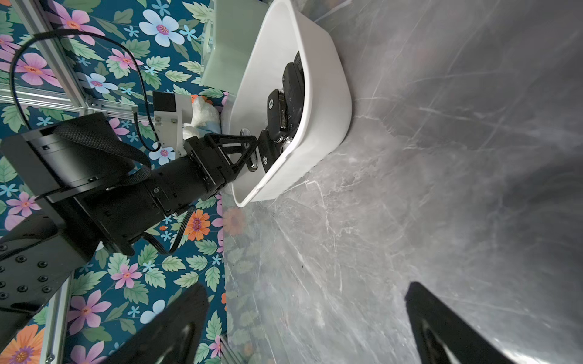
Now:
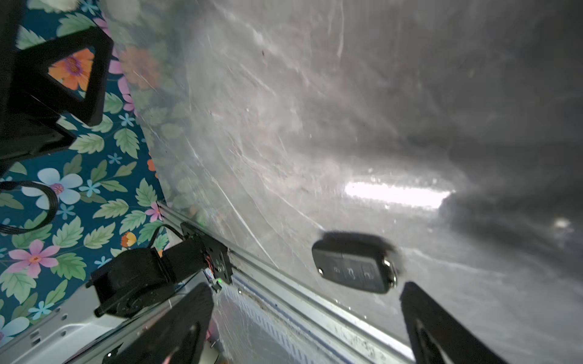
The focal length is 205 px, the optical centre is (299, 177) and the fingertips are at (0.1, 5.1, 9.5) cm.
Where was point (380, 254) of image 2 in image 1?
out of view
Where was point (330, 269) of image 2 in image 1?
out of view
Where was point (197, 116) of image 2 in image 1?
[261, 281]
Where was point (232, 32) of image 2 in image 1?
[287, 246]
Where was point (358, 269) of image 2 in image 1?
out of view
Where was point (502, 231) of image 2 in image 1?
out of view
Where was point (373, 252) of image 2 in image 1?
out of view
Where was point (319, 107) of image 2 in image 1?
[333, 317]
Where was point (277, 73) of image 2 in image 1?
[309, 282]
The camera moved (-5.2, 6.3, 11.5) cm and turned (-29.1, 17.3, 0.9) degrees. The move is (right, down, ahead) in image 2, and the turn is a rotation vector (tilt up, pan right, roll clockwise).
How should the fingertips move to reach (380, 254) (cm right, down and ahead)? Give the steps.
Same point in image 1: out of view, so can't triangulate
Depth by eye ≈ 14.1 cm
Right of the camera ≈ 5.5 cm
Down from the camera ≈ 4.9 cm
From the fingertips = (right, down, depth) - fingertips = (5.5, 4.9, 14.1) - (0.1, 5.1, 9.5) = (5.4, -0.2, 4.6) cm
If I closed now, would that point be between the fingertips? no
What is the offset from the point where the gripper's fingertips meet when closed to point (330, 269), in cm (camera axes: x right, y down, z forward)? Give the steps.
Same point in image 1: out of view, so can't triangulate
Depth by eye ≈ 16.6 cm
Right of the camera ≈ 2.5 cm
Down from the camera ≈ 7.0 cm
From the fingertips = (right, down, depth) - fingertips = (2.5, 7.0, 16.6) - (0.1, 5.1, 9.5) = (2.4, 1.9, 7.1) cm
If I closed now, would that point be between the fingertips? no
